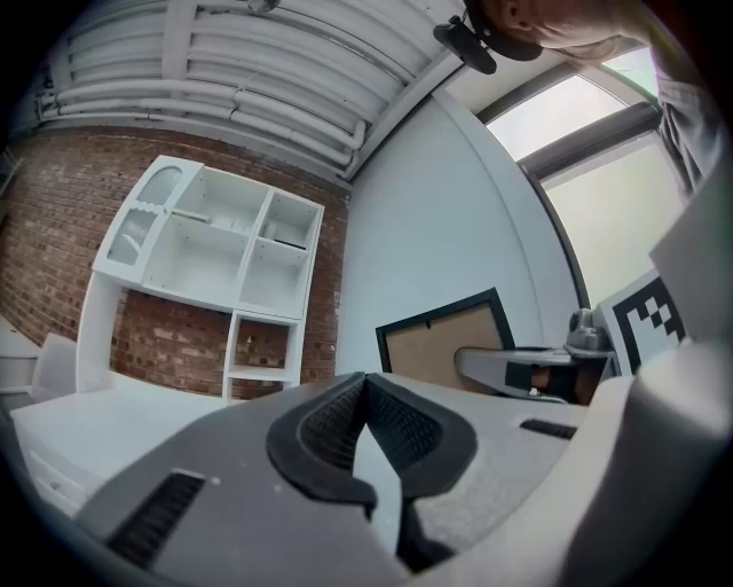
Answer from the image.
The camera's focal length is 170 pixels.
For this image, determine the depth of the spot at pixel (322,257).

1.191 m

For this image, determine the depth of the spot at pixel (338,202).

1.411 m

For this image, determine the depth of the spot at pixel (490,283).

0.438 m

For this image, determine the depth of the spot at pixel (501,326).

0.135 m

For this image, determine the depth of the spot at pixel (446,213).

0.623 m

